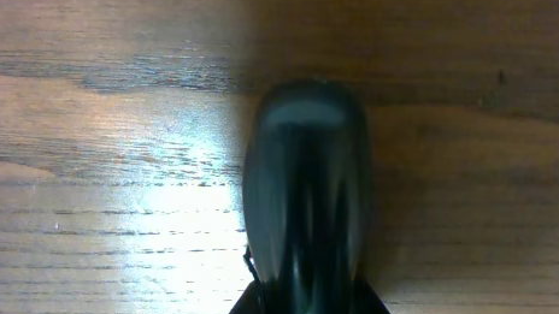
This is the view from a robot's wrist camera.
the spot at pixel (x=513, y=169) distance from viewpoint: 76 mm.
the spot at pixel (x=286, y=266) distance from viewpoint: 70 mm.
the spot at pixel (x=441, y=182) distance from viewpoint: 79 mm.
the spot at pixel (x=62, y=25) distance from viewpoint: 77 mm.
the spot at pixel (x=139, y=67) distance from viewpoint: 78 mm.
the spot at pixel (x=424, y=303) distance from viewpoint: 92 mm.
